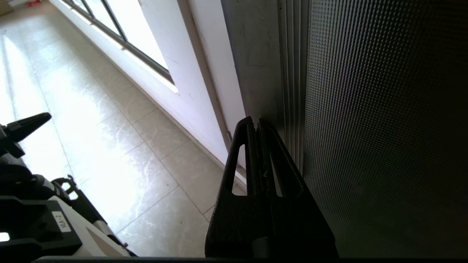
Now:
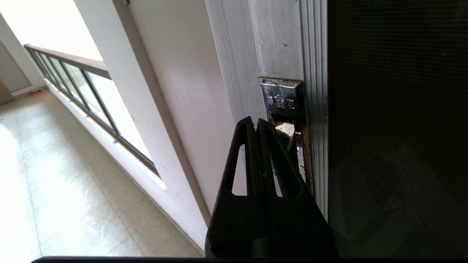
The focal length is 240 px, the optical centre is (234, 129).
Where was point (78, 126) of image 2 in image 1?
[84, 39]
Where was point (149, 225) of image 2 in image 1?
[161, 132]
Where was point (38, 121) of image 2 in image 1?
[42, 34]
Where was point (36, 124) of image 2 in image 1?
[40, 36]
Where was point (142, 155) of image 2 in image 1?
[152, 60]
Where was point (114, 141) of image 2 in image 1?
[122, 48]
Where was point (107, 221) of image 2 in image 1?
[121, 128]
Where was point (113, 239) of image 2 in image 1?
[128, 143]
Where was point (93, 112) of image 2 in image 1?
[98, 19]
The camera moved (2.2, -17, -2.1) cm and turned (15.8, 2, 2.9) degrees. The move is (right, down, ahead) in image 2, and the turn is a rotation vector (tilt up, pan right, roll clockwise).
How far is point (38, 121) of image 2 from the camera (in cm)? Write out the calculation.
In image 1: (42, 34)
Lens distortion: small
Corrected for the turn = (42, 34) rotated by (-15.8, -2, -2.9) degrees = (38, 112)
Disparity in y = 112 - 121 = -9 px, too small to triangulate
Depth by eye ≈ 449.3 cm
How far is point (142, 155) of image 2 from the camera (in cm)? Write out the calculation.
In image 1: (152, 60)
Lens distortion: small
Corrected for the turn = (152, 60) rotated by (-15.8, -2, -2.9) degrees = (144, 132)
Disparity in y = 132 - 155 = -23 px
Pixels from centre = 132 - 129 = 3 px
Depth = (focal length * move down - pixels from centre * move ahead) / disparity = (240 * (-17) - 3 * (-2.1)) / (-23) = (-4080 - (-6.3)) / (-23) = -4073.7 / (-23) = 177.1 cm
